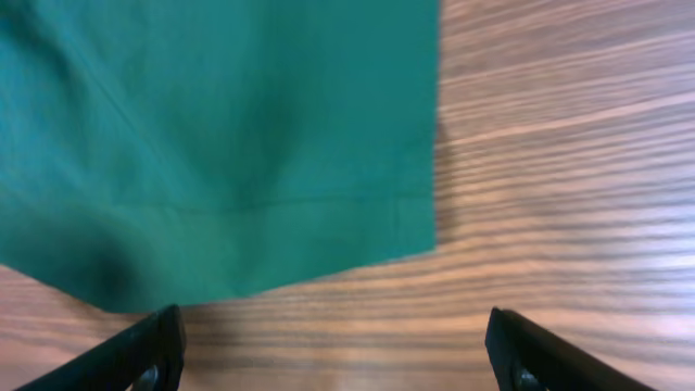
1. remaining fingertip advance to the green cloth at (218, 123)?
~5.7 in
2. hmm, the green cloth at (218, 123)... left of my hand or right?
left
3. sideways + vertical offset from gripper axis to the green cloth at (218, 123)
3.1 in to the left; 0.8 in up
